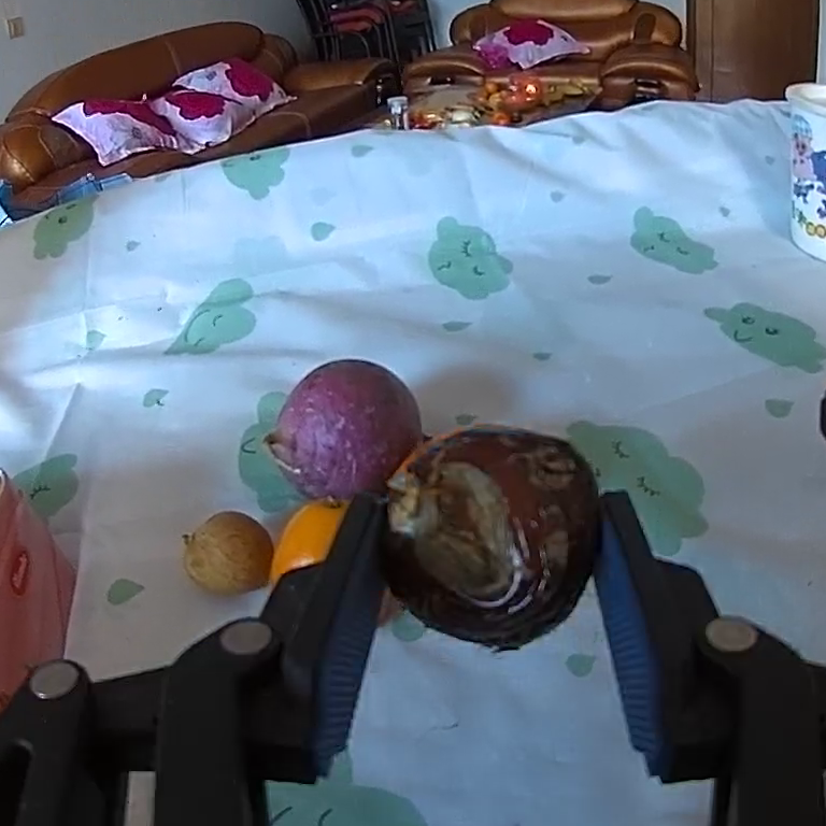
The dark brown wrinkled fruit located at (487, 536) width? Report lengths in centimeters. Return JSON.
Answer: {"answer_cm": 3.5}
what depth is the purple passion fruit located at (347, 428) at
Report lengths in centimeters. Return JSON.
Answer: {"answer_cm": 19.4}
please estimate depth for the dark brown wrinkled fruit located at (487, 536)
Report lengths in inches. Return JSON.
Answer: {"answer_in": 4.0}
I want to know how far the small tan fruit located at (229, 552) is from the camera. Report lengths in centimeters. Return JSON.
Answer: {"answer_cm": 17.8}
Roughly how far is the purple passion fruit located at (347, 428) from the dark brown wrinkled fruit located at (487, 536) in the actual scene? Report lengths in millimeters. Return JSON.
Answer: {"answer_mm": 102}
